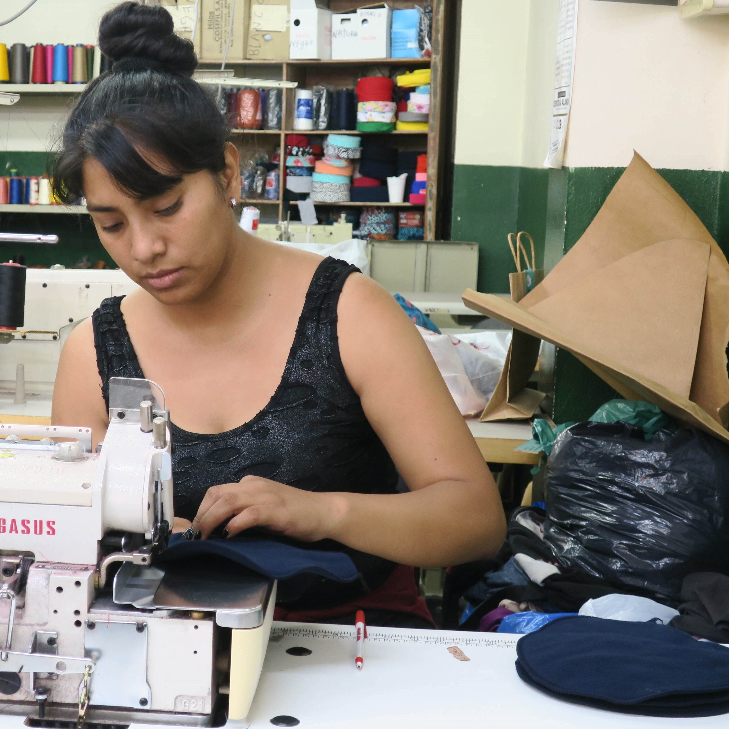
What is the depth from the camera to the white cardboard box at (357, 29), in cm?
561.3
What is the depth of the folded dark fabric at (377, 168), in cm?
582.4
